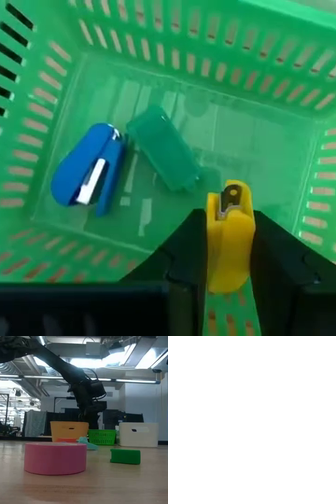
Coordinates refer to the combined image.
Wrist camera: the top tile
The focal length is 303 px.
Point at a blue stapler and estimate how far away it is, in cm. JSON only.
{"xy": [88, 173], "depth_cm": 12.6}
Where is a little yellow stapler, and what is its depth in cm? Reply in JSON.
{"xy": [228, 236], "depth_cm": 8.8}
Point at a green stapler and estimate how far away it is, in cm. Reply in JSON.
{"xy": [163, 151], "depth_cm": 13.1}
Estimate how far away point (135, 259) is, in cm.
13.2
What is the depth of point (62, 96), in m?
0.137
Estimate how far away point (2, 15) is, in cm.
10.3
